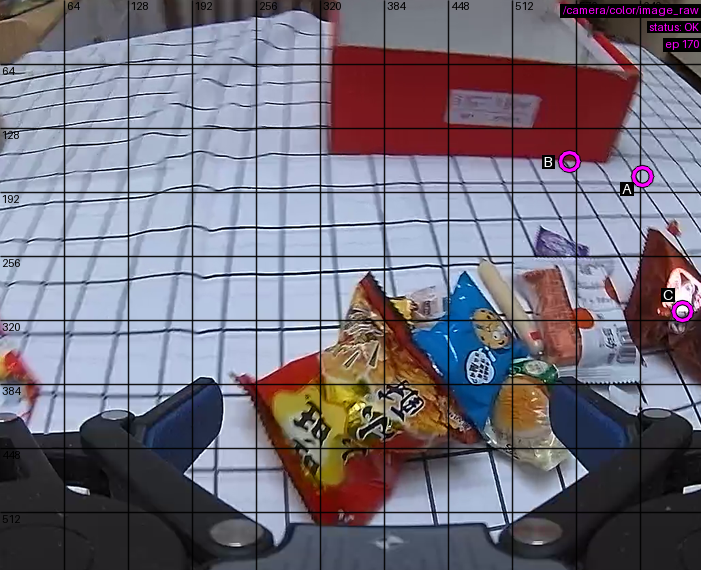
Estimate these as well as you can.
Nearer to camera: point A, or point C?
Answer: point C
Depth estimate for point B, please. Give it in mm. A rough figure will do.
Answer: 449 millimetres
